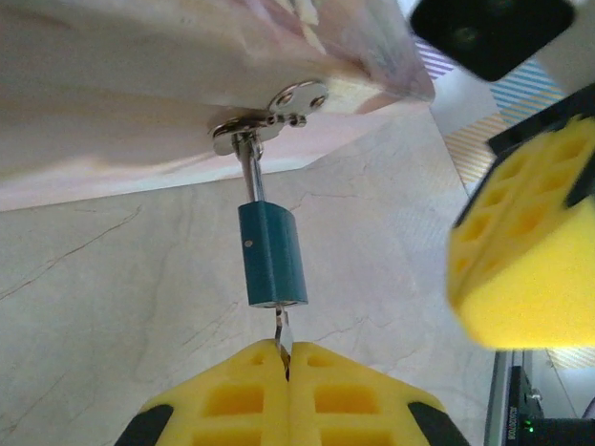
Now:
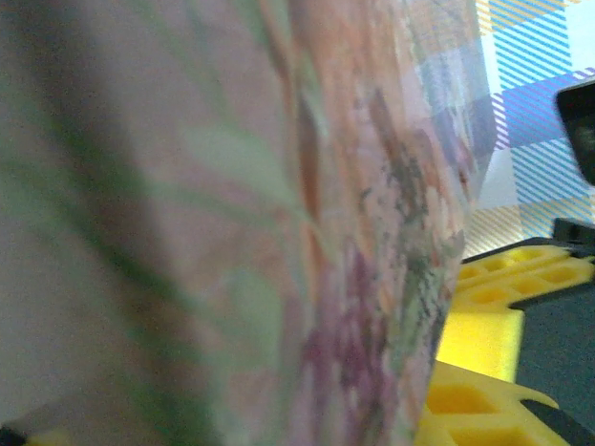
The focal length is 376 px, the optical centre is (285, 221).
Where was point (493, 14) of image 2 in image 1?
out of view
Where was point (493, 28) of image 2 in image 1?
out of view
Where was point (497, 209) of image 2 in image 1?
[479, 123]
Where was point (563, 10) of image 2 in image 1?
out of view
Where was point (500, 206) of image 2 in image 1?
[482, 119]
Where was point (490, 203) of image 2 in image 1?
[471, 119]
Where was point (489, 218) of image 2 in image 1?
[474, 134]
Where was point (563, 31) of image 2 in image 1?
out of view
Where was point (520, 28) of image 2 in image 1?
out of view
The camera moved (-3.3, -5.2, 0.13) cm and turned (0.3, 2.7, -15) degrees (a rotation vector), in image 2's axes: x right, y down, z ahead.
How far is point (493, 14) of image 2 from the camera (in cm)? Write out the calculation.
Match in image 1: out of view, so can't triangulate
Depth by eye: about 56.0 cm
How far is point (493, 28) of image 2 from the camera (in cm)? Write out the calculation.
Match in image 1: out of view, so can't triangulate
Depth by eye: about 56.2 cm
